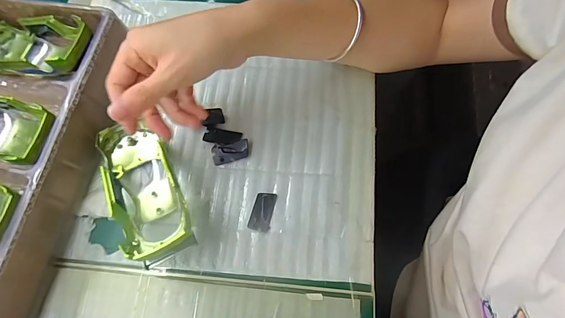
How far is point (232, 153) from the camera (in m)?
0.32
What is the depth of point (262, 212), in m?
0.30
